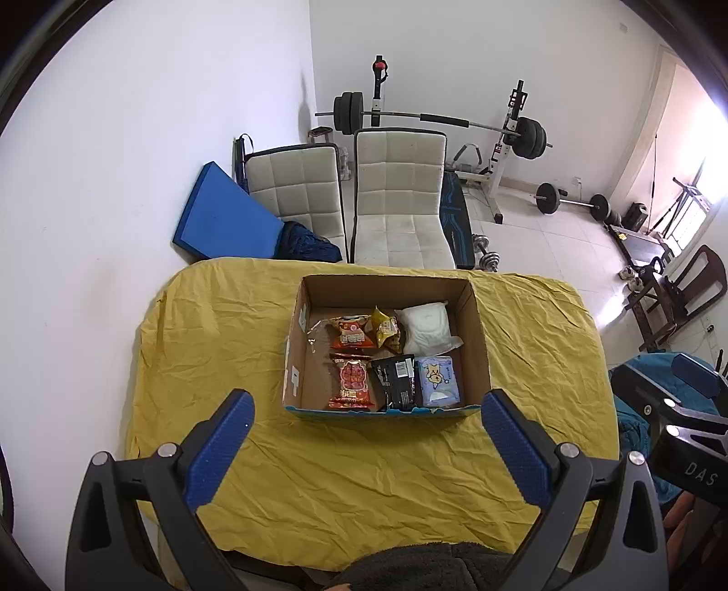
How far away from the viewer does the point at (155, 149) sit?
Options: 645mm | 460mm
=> 460mm
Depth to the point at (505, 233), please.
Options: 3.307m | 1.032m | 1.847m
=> 1.847m
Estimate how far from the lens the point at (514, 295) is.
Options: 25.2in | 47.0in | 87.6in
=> 25.2in
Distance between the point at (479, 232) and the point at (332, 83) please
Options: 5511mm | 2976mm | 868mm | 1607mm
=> 1607mm
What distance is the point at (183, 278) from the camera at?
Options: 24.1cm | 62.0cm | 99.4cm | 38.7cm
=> 62.0cm
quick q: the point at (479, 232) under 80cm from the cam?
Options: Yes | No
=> No
